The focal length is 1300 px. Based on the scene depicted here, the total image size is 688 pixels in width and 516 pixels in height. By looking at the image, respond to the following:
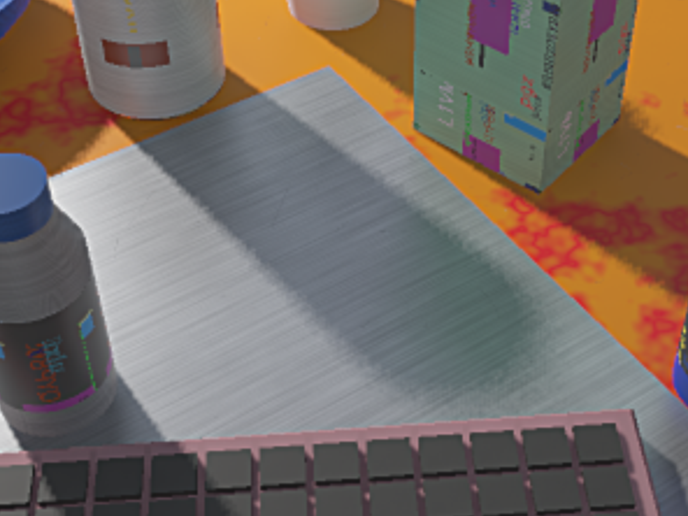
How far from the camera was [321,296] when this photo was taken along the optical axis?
545 millimetres

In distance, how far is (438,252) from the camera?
22.08 inches

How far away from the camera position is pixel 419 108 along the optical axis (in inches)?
23.85

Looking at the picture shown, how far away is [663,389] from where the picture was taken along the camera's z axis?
1.657 ft

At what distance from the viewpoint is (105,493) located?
0.460 metres

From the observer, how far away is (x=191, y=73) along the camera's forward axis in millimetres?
610

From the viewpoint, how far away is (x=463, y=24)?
55.3cm
